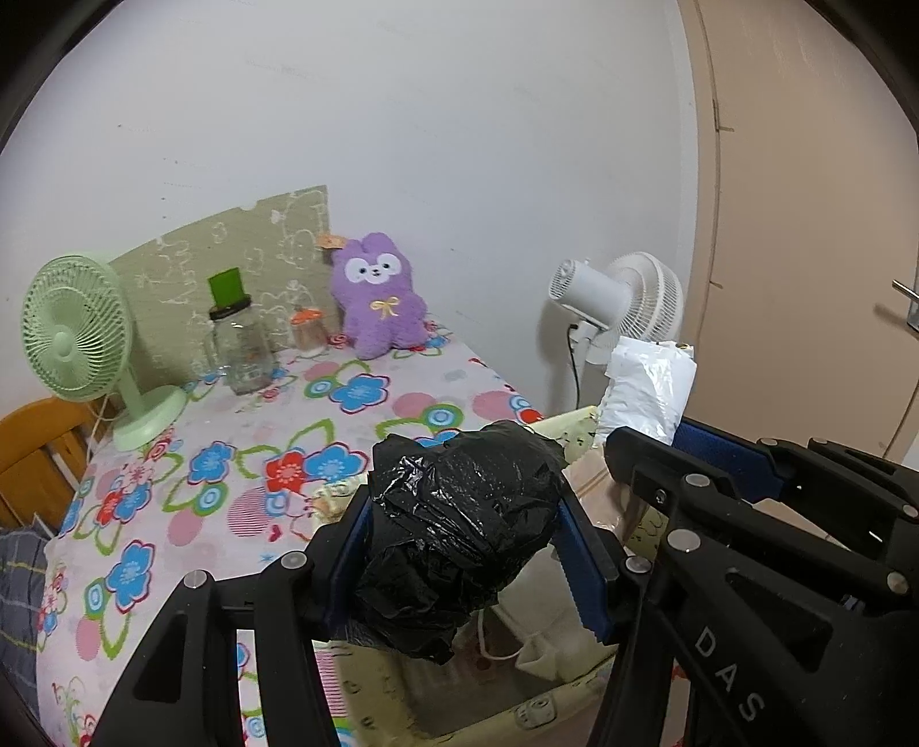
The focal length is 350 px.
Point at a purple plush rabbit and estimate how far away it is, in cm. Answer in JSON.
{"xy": [379, 299], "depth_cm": 51.7}
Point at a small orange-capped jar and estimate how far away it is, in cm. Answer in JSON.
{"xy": [308, 331], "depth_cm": 53.2}
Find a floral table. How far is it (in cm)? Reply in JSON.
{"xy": [230, 460], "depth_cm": 35.1}
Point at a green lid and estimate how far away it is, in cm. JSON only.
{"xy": [227, 288], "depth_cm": 40.1}
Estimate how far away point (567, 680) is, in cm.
11.6
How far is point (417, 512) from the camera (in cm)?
8.8
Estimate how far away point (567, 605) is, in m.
0.146
